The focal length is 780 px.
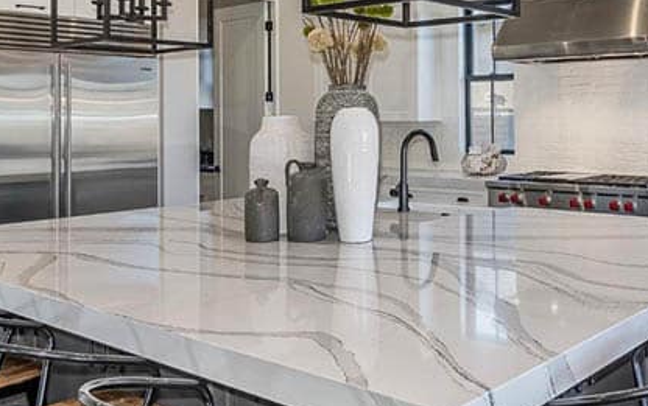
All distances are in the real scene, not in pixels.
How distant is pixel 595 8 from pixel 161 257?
346 cm

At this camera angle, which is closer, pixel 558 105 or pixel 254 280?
pixel 254 280

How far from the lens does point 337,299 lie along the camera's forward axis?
170 cm

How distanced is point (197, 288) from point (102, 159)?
3.71 m

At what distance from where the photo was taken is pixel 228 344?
1413mm

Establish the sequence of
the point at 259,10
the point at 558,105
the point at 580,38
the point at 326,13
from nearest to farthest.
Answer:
1. the point at 326,13
2. the point at 580,38
3. the point at 558,105
4. the point at 259,10

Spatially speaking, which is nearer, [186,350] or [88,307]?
[186,350]

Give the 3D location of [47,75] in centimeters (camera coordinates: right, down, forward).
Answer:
(-167, -80, 509)

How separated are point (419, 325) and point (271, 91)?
18.0ft

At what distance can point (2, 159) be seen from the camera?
4995mm

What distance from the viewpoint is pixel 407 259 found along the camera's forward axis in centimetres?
215

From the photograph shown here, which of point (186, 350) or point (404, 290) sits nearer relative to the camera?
point (186, 350)

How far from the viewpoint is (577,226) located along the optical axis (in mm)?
2693

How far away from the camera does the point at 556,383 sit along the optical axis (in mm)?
1243

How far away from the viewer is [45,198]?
5.17 metres

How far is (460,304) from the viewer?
1626 mm

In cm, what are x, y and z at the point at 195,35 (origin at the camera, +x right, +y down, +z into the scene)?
(-98, -131, 618)

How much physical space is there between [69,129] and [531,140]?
3132 mm

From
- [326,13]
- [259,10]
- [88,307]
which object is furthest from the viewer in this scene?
[259,10]

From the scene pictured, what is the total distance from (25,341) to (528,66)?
415 centimetres

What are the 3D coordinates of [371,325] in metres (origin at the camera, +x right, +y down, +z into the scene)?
(0.09, 0.23, 1.48)

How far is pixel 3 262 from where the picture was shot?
2.32m

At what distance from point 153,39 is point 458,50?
3526mm
